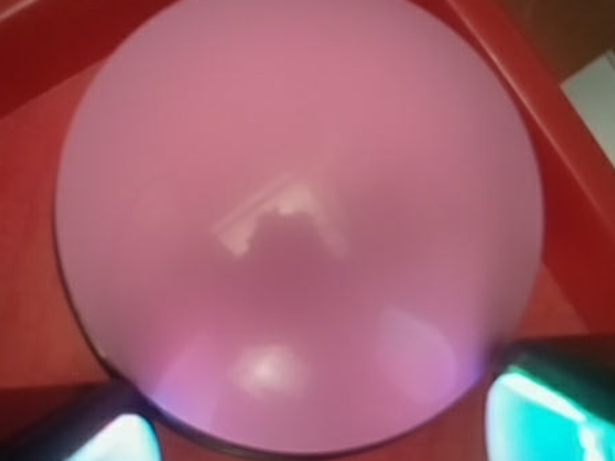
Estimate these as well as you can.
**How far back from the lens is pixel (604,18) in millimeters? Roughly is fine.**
70 mm

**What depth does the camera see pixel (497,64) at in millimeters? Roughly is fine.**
84 mm

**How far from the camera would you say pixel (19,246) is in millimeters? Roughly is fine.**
87 mm

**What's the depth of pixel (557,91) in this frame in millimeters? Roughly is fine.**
83 mm

